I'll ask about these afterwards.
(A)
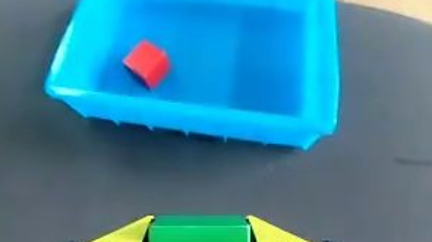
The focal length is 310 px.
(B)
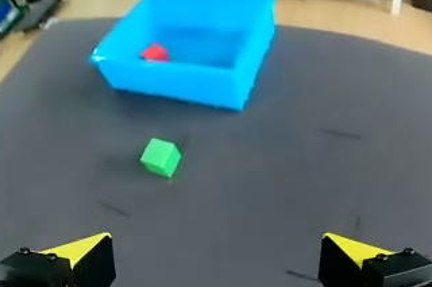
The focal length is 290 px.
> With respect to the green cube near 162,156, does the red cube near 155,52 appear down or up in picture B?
up
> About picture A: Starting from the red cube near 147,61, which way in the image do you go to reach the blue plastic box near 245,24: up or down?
up
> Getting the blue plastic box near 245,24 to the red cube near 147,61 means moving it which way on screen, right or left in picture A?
left
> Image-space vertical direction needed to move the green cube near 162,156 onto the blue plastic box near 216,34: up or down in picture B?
up
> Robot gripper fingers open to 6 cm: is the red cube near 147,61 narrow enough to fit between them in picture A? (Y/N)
Y
